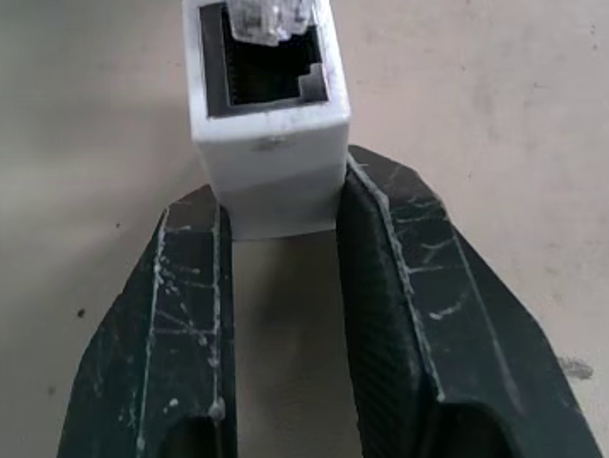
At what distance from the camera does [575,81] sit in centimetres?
10.6

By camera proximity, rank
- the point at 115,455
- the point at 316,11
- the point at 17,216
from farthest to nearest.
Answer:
1. the point at 17,216
2. the point at 316,11
3. the point at 115,455

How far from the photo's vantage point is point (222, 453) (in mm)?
63

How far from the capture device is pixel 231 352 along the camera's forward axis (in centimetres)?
6.6

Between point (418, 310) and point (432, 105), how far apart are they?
0.046 metres

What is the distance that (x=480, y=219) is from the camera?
9.8 centimetres

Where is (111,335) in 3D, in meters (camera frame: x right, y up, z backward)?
(-0.019, -0.011, -0.067)

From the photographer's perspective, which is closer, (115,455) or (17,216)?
(115,455)

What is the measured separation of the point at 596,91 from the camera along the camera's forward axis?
0.105m

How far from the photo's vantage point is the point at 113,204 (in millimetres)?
101

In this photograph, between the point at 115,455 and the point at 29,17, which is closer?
the point at 115,455

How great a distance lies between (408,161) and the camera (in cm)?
10.1

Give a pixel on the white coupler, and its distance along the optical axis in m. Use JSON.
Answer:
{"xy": [268, 111], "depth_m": 0.076}

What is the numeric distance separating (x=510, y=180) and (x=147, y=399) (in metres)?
0.062

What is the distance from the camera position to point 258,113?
3.01 inches

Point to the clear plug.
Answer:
(265, 4)

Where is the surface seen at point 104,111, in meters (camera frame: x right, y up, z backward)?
(-0.033, 0.019, -0.107)

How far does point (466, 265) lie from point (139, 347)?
35 mm
